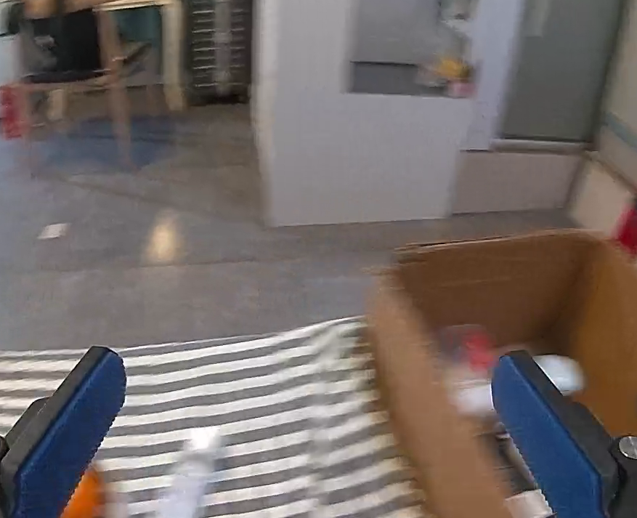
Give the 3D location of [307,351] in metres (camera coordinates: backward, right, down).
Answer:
(-0.368, -0.009, 0.077)

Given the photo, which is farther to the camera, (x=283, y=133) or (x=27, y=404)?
(x=283, y=133)

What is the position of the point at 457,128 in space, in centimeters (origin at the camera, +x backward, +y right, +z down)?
(-127.5, 42.5, -39.3)

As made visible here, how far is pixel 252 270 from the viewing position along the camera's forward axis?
1242mm

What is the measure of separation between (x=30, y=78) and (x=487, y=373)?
5.702ft

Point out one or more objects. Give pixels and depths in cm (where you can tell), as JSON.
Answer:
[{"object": "box", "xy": [542, 279], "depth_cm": 39.7}, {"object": "clear plastic bottle", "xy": [187, 490]}]

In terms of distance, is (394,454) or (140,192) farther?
(140,192)

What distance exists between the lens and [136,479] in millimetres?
276

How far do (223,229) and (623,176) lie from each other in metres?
1.377

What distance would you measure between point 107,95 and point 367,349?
2.526 metres

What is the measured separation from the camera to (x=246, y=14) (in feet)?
6.368

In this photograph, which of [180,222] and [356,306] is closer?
[356,306]

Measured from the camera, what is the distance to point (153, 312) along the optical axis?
3.578 ft

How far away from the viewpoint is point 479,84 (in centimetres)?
123.5

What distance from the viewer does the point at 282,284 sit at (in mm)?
1203

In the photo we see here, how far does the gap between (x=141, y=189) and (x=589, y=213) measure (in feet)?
5.531

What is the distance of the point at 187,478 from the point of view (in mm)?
282

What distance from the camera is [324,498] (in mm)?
268
